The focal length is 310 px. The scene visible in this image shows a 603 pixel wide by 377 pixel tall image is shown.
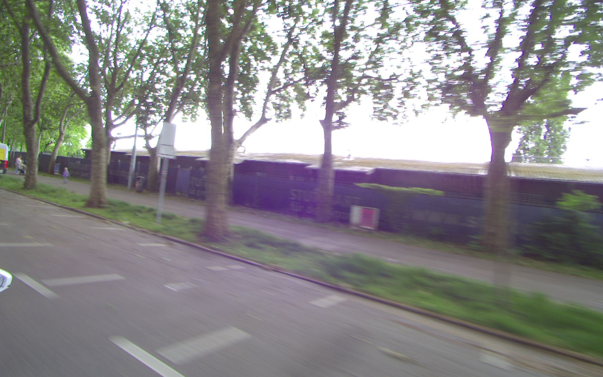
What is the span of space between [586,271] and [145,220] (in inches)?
600

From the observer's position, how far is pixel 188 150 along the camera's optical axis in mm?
35036

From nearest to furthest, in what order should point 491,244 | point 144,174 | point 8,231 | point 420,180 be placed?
point 8,231
point 491,244
point 420,180
point 144,174

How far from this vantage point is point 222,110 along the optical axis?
354 inches

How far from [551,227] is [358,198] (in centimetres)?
771

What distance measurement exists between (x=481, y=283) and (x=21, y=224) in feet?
36.1

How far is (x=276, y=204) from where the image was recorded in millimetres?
18339

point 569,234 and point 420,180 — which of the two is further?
point 420,180

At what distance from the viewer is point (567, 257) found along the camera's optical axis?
11.1m

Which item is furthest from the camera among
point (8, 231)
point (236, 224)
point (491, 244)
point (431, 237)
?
point (431, 237)

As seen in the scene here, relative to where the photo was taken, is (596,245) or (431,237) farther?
(431,237)

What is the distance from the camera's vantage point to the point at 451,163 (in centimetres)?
2075

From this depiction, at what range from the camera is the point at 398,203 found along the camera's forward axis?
1450 cm

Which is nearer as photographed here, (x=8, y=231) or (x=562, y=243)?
(x=8, y=231)

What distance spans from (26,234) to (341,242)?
8.37 meters

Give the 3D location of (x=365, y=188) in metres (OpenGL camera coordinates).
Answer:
(3.12, 0.39, -15.45)

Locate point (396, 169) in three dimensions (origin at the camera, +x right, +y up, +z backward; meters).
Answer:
(5.81, 1.62, -19.27)

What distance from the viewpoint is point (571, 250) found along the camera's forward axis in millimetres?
11171

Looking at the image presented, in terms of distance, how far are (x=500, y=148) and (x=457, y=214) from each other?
321 cm

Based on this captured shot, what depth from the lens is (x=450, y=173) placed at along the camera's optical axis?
58.2 ft

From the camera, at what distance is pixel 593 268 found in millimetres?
9566

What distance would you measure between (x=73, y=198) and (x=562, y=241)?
2131 cm

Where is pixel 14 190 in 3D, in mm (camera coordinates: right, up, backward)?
(-15184, 338, -16326)
